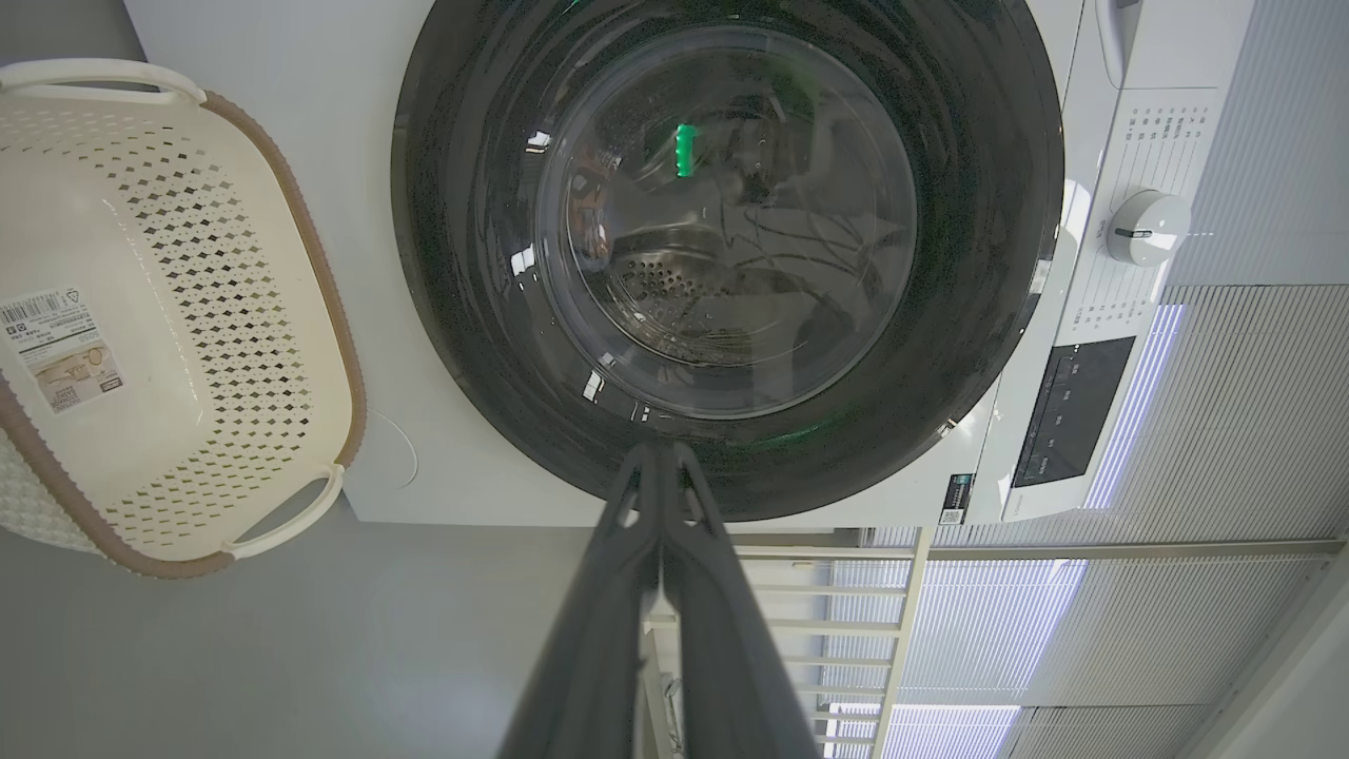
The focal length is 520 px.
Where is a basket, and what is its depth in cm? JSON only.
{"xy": [184, 396], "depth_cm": 40.1}
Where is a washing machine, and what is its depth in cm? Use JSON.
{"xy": [704, 222], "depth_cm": 38.3}
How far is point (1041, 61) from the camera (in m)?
0.273
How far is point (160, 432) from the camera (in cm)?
38.1
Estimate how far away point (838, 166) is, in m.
0.351
